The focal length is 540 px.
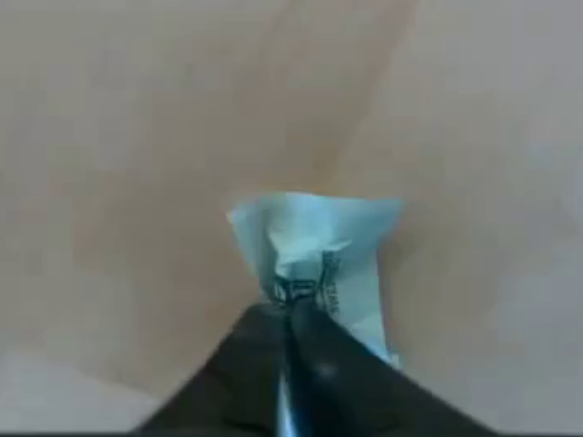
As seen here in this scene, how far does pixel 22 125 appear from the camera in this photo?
78 mm

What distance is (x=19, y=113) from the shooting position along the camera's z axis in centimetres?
7.7

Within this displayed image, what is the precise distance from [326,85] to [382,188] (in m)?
0.018

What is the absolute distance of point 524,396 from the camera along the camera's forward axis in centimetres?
9.3

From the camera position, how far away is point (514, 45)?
0.260ft

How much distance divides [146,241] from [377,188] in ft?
0.120

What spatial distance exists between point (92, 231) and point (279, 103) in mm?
35

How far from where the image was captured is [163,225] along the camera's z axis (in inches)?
3.25

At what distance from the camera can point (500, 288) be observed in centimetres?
8.8

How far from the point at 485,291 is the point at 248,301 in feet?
0.123

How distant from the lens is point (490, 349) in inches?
3.56

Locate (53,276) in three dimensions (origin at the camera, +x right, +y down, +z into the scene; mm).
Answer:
(-39, 9, 84)

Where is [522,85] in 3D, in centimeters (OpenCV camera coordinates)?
(3.3, -1.9, 8.1)

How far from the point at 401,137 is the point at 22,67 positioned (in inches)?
2.23

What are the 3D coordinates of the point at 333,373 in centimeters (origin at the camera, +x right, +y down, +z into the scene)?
(0.6, 2.1, 7.4)

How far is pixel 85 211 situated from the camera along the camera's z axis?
0.081 meters

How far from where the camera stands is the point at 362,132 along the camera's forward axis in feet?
0.266
